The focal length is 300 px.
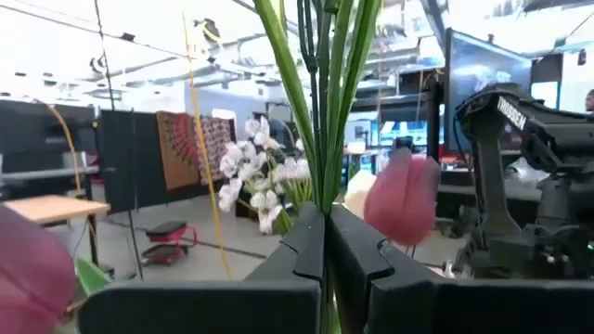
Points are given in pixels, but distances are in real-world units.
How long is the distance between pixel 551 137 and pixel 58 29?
176.76 inches

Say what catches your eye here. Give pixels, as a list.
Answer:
- dark red tulip [402,200]

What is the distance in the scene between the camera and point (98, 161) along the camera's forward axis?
8.274ft

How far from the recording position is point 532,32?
158.59 inches

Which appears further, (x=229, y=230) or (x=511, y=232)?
(x=229, y=230)

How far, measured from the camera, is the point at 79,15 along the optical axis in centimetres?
328.3

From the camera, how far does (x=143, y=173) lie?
15.378ft

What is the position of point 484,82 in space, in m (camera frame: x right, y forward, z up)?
(0.678, 1.094, 0.323)

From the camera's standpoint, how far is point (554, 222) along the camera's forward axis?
0.338 meters

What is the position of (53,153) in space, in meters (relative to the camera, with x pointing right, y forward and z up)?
(-1.842, 2.229, 0.124)

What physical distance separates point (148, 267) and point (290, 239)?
10.942 ft

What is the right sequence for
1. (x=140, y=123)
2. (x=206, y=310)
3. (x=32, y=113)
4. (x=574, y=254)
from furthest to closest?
(x=140, y=123) > (x=32, y=113) > (x=574, y=254) > (x=206, y=310)

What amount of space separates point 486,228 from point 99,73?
5123 millimetres

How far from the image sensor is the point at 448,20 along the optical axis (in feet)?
13.337

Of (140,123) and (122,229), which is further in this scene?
(140,123)

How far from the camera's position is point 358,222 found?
3.42 inches

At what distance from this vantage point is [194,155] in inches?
217.48

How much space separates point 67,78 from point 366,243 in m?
5.380
